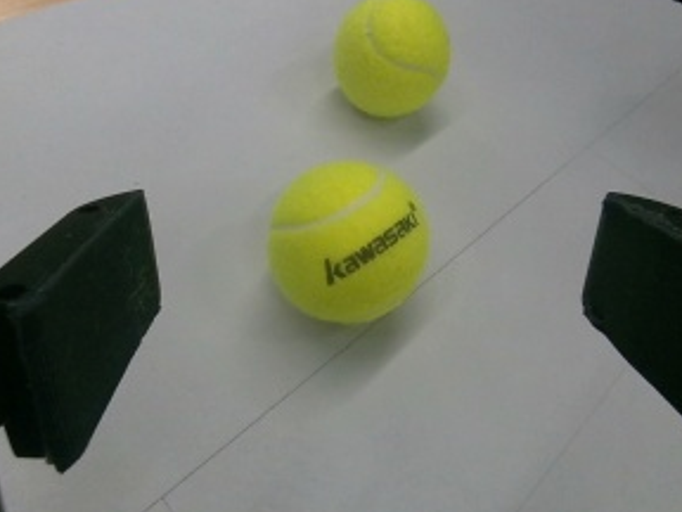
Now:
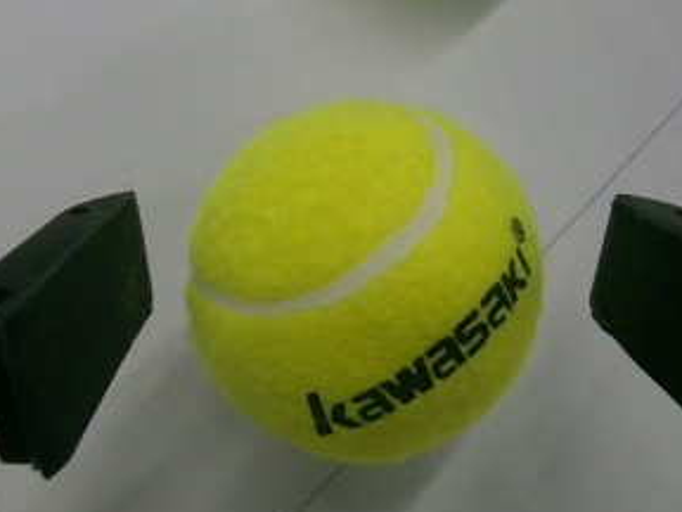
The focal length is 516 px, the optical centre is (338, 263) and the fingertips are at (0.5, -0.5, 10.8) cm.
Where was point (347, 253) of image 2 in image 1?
[342, 202]
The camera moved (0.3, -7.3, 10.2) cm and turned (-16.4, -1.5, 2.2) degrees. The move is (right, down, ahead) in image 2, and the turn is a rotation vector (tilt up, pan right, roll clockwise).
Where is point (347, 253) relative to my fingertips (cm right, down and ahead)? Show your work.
Same point in image 1: (342, 202)
Lens distortion: small
With the camera's turn undone = (342, 202) rotated by (16.4, 1.5, -2.2) degrees = (351, 42)
Parallax in y = 42 - 253 = -211 px
Pixels from centre = 42 - 263 = -221 px
Depth = (focal length × move down - pixels from centre × move ahead) / parallax = (516 × (-7.3) - (-221) × 10.2) / (-211) = (-3766.8 - (-2254.2)) / (-211) = -1512.6 / (-211) = 7.2 cm
Right of the camera = (x - centre x) × depth / focal length = (347 - 338) × 7.2 / 516 = 0.1 cm
Down from the camera = (y - centre y) × depth / focal length = (253 - 263) × 7.2 / 516 = -0.1 cm
From the fingertips = (right, down, depth) - fingertips = (0.1, -0.1, 7.2) - (0.5, -0.5, 10.8) = (-0.4, 0.4, -3.6) cm
Would closing now pinch that exact spot? maybe
